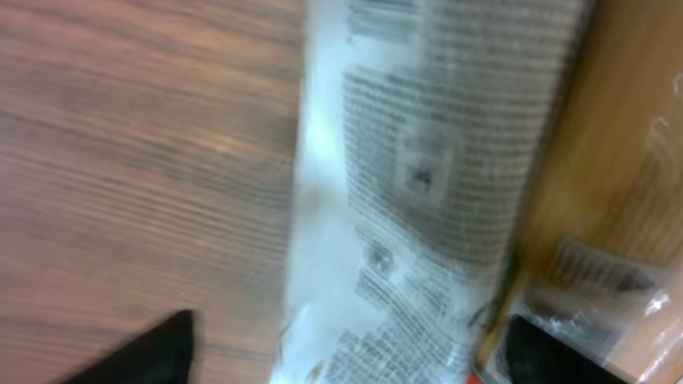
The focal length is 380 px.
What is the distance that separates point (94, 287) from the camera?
0.574 feet

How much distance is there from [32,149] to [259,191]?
0.089 meters

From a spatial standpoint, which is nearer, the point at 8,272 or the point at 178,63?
the point at 178,63

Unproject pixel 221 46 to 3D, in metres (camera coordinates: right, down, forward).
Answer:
(-0.034, -0.042, 0.110)

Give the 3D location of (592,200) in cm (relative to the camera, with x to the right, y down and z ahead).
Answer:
(5.6, 0.2, 8.3)

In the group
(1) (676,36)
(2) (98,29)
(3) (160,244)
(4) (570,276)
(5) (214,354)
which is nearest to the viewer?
(1) (676,36)

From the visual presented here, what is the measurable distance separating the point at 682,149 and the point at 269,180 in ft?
0.350

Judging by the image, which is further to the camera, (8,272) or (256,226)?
(8,272)

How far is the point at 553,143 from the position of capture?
0.291ft

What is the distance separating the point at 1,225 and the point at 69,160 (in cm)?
5.9

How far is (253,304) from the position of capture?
0.159m

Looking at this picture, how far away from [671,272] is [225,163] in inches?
4.87

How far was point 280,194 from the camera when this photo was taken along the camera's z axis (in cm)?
13.0

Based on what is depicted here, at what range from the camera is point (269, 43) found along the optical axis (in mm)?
107

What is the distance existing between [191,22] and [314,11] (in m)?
0.037

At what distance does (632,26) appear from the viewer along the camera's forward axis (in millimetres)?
69

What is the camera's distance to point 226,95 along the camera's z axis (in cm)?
11.7

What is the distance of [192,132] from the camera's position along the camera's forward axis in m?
0.126

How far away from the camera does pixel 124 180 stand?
14.1 cm

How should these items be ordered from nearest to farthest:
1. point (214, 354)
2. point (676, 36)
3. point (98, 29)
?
point (676, 36) → point (98, 29) → point (214, 354)

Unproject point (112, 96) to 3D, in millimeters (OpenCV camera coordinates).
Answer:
(-75, -31, 125)

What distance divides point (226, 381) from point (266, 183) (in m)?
0.119

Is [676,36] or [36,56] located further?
[36,56]
